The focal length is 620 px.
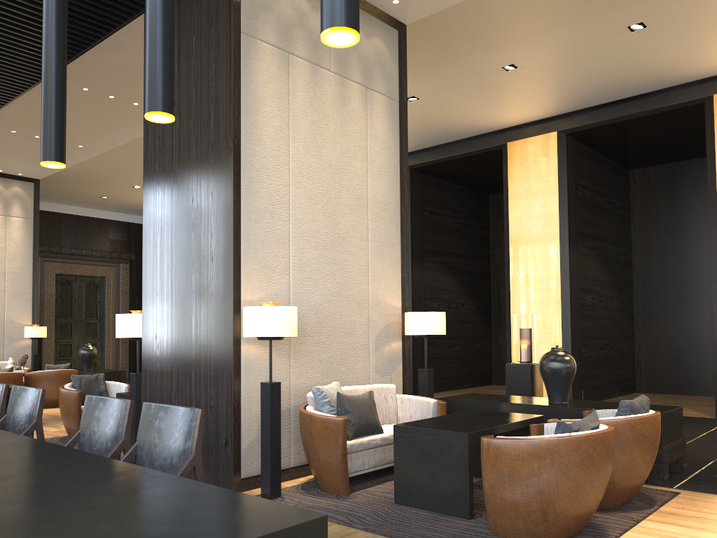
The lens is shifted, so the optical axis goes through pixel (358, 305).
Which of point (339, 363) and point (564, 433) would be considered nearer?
point (564, 433)

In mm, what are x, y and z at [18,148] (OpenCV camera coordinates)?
(-5531, -2551, 10084)

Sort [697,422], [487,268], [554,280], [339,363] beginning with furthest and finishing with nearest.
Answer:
[487,268]
[554,280]
[697,422]
[339,363]

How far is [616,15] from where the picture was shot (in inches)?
253

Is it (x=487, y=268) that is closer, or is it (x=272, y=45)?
(x=272, y=45)

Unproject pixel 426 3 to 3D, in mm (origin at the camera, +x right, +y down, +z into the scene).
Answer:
(634, -2804, 5760)

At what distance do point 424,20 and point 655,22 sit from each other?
96.3 inches

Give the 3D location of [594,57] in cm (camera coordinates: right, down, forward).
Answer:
(281, -296, 739)

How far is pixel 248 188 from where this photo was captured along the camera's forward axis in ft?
15.2

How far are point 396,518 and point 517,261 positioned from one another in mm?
6770

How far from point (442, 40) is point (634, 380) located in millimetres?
7405

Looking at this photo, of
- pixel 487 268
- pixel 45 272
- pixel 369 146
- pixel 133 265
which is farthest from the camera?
pixel 133 265

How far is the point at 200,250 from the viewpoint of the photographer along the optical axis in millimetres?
4733

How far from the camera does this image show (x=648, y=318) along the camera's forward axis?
1126 centimetres

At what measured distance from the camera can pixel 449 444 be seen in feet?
12.6

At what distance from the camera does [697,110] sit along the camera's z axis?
8.44 meters

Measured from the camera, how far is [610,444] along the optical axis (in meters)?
3.32

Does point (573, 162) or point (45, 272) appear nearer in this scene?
point (573, 162)

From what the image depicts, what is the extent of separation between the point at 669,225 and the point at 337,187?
811 cm

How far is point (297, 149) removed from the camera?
5.02 m

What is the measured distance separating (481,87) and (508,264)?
9.47 ft

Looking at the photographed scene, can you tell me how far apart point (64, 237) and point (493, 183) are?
10.4 metres

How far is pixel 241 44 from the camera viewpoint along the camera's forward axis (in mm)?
4625
